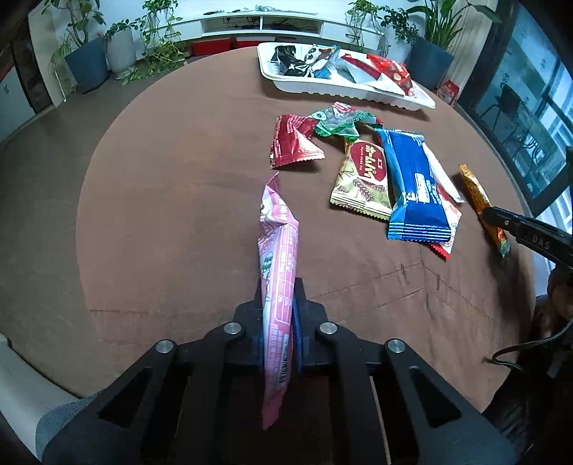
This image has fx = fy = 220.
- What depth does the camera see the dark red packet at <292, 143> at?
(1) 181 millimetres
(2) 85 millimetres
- 1
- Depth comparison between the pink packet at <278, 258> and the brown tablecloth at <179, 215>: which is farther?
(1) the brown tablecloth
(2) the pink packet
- 1
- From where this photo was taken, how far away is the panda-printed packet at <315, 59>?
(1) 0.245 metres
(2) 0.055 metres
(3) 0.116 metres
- 1
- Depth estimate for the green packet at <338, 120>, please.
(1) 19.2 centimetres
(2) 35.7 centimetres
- 1
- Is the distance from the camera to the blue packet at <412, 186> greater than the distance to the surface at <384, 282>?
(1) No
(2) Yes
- 2
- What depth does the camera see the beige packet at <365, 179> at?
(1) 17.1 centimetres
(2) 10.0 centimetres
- 1
